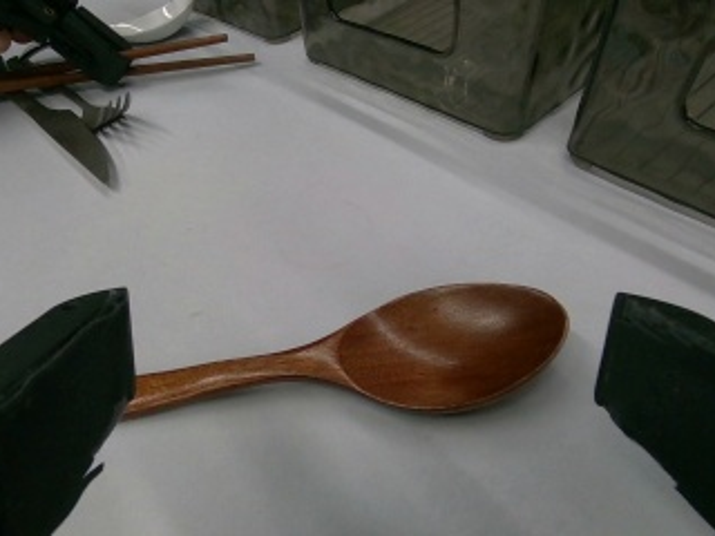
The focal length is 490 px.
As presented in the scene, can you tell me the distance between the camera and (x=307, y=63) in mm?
291

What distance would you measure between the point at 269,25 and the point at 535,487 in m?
0.295

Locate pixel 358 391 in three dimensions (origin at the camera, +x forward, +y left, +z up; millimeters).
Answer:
(143, 0, -36)

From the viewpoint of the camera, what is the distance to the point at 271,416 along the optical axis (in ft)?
0.482

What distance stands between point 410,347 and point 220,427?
0.063 m

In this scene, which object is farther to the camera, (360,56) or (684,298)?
(360,56)

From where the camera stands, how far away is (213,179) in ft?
0.740

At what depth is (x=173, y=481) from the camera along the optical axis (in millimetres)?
135

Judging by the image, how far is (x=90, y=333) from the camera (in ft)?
0.216

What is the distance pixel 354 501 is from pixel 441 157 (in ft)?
0.491

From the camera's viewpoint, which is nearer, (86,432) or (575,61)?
(86,432)

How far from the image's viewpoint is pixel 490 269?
17.7cm

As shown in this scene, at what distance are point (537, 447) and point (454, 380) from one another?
28 mm

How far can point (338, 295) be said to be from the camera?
0.175 m

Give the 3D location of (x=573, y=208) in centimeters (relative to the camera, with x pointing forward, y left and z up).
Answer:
(19.4, -8.2, 2.3)

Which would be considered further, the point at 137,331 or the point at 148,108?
the point at 148,108

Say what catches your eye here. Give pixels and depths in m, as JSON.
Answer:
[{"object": "wooden spoon", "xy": [367, 358], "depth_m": 0.146}]

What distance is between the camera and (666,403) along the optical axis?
0.261ft
